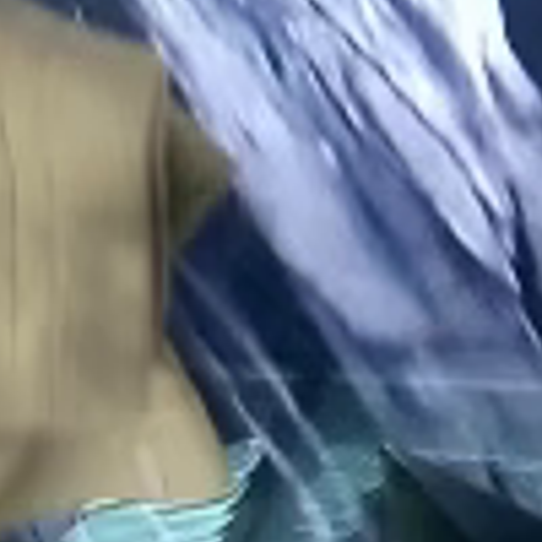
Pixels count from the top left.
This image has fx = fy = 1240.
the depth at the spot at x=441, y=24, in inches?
7.7 inches
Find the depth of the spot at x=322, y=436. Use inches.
9.6 inches
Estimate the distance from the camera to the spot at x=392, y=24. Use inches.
7.8 inches
